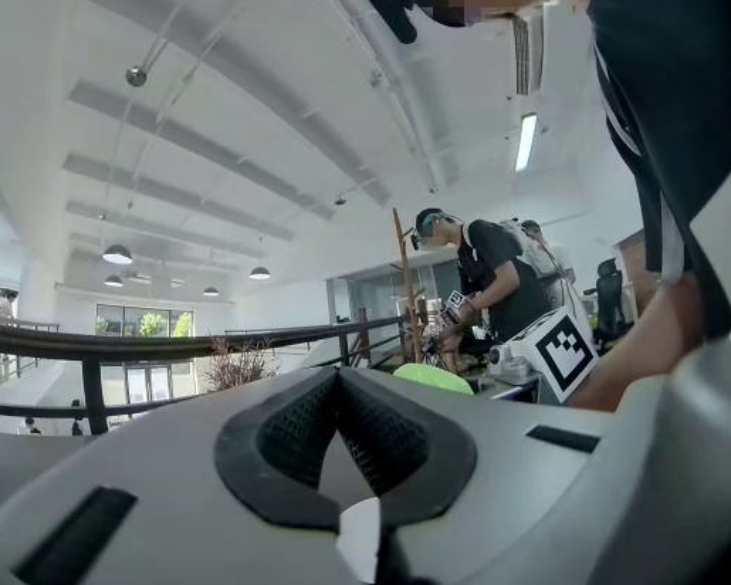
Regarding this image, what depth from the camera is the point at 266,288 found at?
5906mm

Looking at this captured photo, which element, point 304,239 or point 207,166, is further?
point 304,239

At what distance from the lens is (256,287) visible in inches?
237.46

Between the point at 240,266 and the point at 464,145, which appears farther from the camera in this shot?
the point at 240,266

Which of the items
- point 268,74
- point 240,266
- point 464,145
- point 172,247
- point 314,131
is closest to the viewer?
point 268,74

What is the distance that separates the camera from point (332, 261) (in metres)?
5.236

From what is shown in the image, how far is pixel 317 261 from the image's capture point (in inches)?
212.49

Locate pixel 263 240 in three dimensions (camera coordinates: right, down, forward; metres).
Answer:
(-2.960, -1.475, 5.629)

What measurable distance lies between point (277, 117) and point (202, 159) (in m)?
1.718

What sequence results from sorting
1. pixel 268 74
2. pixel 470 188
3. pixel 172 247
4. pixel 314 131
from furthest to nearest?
1. pixel 172 247
2. pixel 470 188
3. pixel 314 131
4. pixel 268 74

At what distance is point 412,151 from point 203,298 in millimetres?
7000

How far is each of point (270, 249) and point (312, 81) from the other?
494.5cm

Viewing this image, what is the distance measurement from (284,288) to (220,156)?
12.365ft

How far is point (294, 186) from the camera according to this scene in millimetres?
3818

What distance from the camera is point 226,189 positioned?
11.042 feet

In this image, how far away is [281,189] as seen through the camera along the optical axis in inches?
145.21

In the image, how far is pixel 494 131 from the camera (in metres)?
2.603

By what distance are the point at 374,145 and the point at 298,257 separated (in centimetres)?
361.4

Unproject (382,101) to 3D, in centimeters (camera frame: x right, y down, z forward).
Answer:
(26.1, -214.9, 188.2)

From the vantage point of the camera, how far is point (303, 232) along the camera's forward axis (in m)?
5.614

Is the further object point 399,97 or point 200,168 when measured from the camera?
point 200,168

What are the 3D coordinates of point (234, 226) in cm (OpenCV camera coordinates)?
(-325.4, -160.8, 456.5)

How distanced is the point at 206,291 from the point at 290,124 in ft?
18.113
